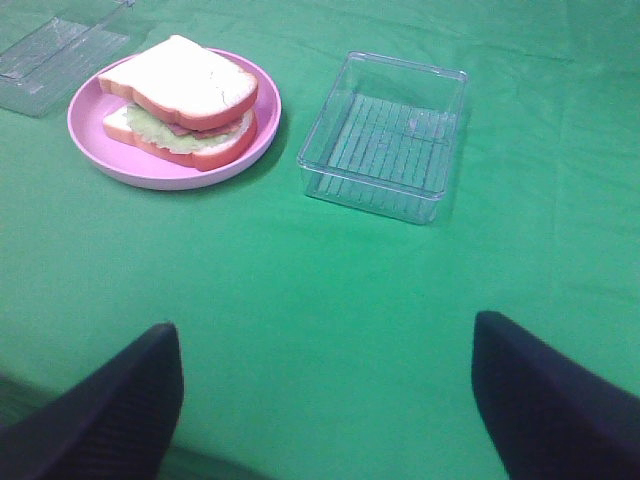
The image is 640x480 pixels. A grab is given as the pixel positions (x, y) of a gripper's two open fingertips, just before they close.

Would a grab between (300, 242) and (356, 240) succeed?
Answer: No

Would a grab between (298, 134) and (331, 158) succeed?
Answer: No

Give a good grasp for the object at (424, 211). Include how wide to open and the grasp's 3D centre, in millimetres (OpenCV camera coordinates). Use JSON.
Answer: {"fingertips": [[302, 128], [341, 132]], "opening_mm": 40, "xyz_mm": [2, -95, 519]}

